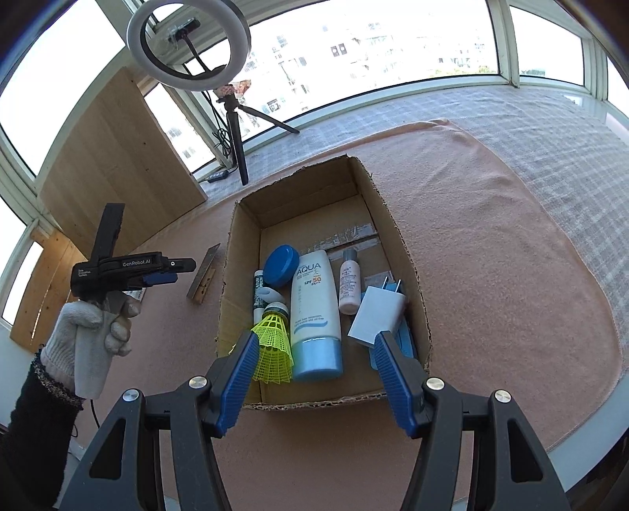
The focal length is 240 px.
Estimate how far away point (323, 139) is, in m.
0.453
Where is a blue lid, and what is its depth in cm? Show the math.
Position in the image: (280, 267)
Edge pixels: (270, 285), (291, 246)
Apparent size = √((291 - 270)² + (285 - 246)²) = 44 px
Real size ≈ 4.9 cm
Distance = focal length · real size / apparent size = 240 · 4.9 / 44 = 26.7 cm
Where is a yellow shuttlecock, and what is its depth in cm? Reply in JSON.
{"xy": [274, 368], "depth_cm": 19.8}
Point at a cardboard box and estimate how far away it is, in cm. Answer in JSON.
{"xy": [330, 206], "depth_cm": 32.0}
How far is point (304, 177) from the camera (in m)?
0.294
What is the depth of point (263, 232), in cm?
34.4
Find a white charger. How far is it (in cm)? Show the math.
Position in the image: (381, 309)
Edge pixels: (366, 346), (390, 290)
Apparent size = √((390 - 366)² + (346 - 290)²) = 61 px
Real size ≈ 4.8 cm
Distance = focal length · real size / apparent size = 240 · 4.8 / 61 = 18.9 cm
